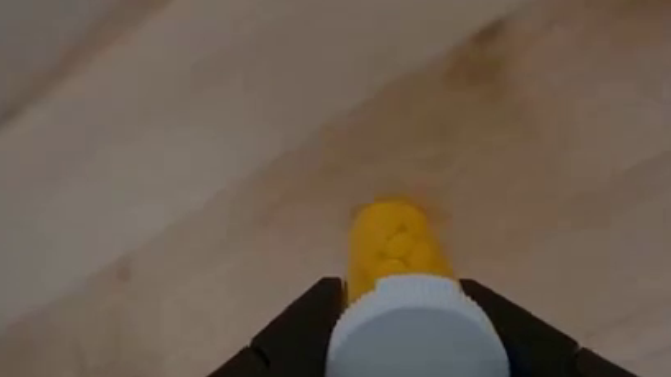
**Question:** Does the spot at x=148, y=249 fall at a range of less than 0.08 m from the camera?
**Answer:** nope

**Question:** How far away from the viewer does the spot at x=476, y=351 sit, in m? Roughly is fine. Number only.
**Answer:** 0.07

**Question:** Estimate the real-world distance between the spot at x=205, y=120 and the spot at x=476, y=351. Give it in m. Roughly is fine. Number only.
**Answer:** 0.11

